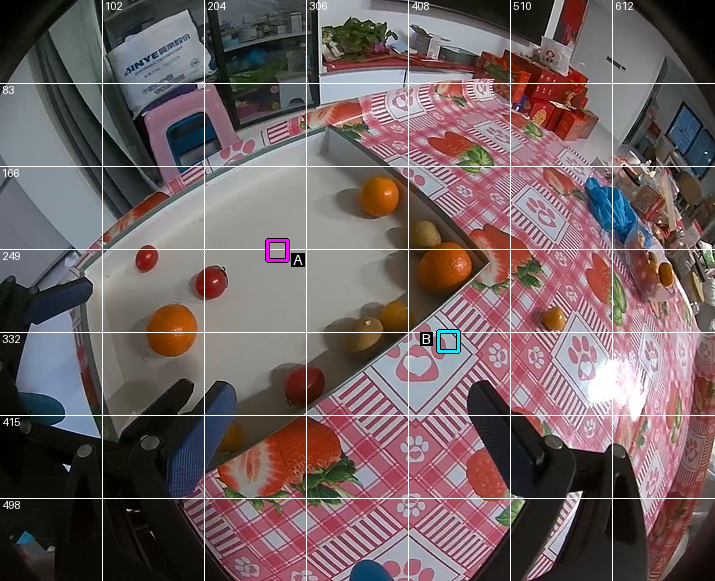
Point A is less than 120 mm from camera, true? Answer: Nope
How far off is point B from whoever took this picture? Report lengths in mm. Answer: 191 mm
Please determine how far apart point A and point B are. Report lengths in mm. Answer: 150 mm
